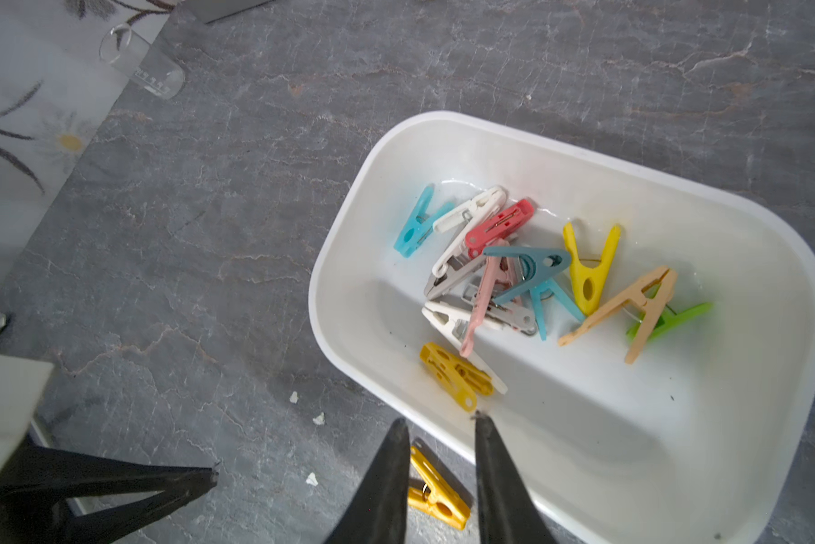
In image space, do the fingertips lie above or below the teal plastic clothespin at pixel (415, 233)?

below

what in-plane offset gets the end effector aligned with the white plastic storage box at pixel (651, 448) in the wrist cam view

right by 5.1 inches, down by 3.4 inches

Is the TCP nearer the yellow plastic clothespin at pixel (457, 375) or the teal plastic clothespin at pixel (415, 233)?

the yellow plastic clothespin

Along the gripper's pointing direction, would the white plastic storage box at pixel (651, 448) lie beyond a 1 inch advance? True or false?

true

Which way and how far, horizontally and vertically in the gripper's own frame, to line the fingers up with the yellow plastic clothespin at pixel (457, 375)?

right by 0.5 inches, down by 2.5 inches

